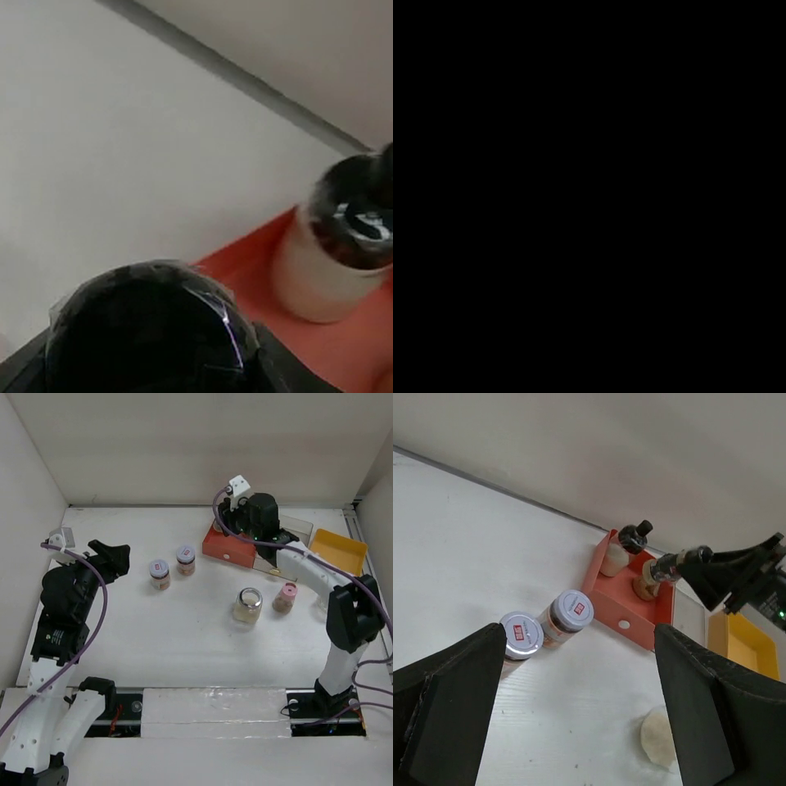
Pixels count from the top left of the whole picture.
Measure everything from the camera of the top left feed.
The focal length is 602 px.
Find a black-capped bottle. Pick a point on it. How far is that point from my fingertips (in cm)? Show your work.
Where the fingertips would meet: at (157, 335), depth ≈ 14.9 cm
Black-capped bottle: at (151, 363), depth ≈ 11.3 cm
Forward = object depth − fingertip depth = 11.3 − 14.9 = -3.6 cm
Right of the fingertips ≈ 0.0 cm
Down from the fingertips ≈ 0.1 cm
Straight-line distance = √(forward² + right² + down²) = √((-3.6)² + 0.0² + 0.1²) = 3.6 cm
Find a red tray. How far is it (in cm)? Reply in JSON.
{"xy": [373, 326], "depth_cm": 38.8}
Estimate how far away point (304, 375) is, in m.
0.11
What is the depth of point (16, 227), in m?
0.40
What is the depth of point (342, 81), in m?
0.43
